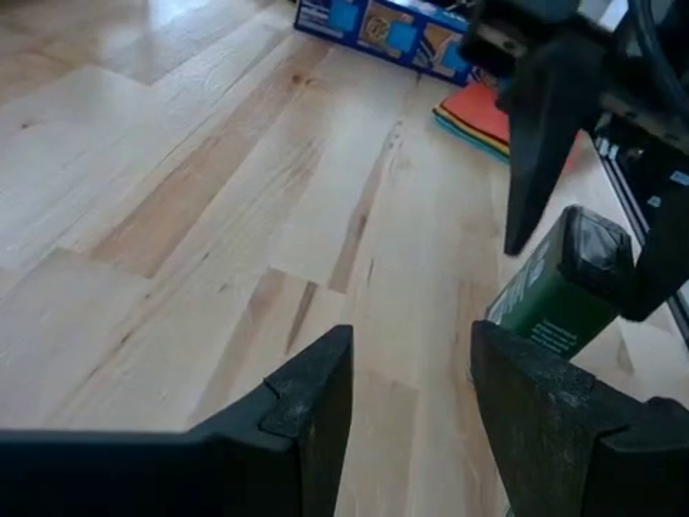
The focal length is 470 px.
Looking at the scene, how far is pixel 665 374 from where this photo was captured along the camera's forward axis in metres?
0.276

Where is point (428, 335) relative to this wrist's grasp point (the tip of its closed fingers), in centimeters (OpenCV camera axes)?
(2.9, 2.0, 13.4)

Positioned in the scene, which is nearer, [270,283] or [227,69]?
[270,283]

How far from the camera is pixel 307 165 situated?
0.325 meters

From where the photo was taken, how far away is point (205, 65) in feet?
1.274

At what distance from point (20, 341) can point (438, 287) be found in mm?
201

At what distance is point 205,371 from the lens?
0.636 feet

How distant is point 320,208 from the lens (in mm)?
293

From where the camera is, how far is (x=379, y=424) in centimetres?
19.9

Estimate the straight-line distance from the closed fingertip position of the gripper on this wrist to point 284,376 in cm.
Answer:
4.1

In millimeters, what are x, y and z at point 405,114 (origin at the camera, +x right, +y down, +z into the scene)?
(57, -134, 433)

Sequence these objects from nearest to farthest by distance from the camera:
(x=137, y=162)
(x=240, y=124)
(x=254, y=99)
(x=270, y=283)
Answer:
(x=270, y=283), (x=137, y=162), (x=240, y=124), (x=254, y=99)

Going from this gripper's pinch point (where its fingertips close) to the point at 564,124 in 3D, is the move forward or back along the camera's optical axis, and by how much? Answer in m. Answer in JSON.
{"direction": "forward", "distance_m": 0.066}

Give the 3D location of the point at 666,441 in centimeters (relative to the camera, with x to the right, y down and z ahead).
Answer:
(3.9, 2.2, 5.3)

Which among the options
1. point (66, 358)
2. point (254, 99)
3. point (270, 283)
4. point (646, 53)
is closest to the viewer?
point (646, 53)

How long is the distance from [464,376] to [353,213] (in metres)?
0.125

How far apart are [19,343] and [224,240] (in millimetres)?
101

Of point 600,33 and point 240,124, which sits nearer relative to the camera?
point 600,33

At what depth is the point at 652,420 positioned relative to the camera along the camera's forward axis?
0.059 m

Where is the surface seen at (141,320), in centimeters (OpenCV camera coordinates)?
(-8.6, 2.7, 20.2)

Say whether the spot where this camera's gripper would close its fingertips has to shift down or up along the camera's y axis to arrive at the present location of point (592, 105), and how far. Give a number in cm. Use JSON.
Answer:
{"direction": "up", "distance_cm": 7.8}

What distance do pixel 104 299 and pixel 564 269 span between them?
0.625ft

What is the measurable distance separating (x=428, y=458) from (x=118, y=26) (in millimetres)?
406

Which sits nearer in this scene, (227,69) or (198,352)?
(198,352)

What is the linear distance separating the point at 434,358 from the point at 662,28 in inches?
6.61

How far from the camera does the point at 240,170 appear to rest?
298 millimetres

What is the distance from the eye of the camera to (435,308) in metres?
0.259
